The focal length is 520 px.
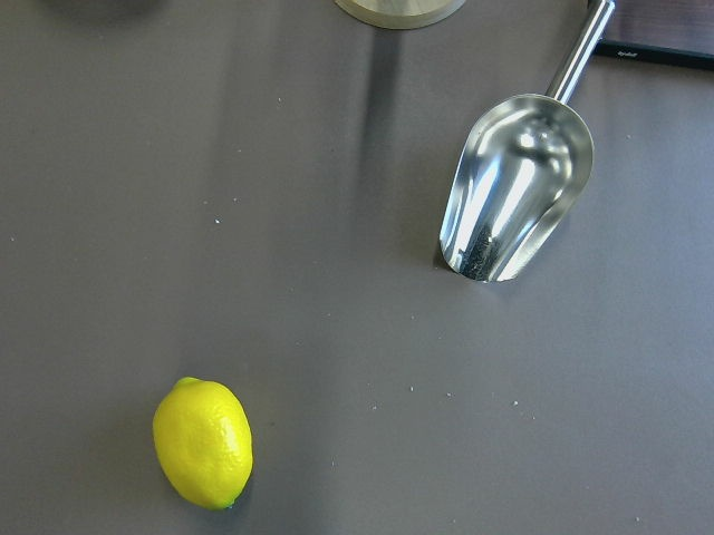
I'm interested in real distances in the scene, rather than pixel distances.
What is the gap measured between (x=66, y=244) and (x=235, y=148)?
159 millimetres

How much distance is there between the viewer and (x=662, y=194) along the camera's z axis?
43.7 cm

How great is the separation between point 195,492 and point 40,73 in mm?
376

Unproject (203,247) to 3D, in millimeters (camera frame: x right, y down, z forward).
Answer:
(-127, -15, 422)

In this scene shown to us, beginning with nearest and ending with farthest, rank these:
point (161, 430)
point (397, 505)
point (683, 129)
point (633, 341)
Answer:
point (161, 430), point (397, 505), point (633, 341), point (683, 129)

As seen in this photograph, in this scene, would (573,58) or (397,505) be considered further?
(573,58)

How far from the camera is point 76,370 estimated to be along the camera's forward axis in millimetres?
403

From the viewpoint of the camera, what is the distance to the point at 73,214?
1.396 feet

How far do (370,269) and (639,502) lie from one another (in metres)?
0.272

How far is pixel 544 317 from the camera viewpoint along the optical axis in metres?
0.417

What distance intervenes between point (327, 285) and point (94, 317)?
0.187m

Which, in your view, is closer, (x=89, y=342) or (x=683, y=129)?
(x=89, y=342)

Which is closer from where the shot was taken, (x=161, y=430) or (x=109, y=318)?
(x=161, y=430)

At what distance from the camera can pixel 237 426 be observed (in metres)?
0.353

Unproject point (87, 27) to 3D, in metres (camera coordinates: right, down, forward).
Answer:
(-0.241, -0.212, 0.457)

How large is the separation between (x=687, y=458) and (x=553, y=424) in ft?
0.350

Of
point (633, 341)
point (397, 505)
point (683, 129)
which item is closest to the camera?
point (397, 505)

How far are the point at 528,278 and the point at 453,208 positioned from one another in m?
0.086

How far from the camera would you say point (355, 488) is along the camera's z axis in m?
0.390

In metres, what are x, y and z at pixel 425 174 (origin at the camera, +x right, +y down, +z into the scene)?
(0.057, -0.078, 0.438)

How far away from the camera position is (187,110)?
44.4 cm

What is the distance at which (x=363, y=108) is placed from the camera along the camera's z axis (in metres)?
0.447

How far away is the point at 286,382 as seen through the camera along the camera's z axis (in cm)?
40.4
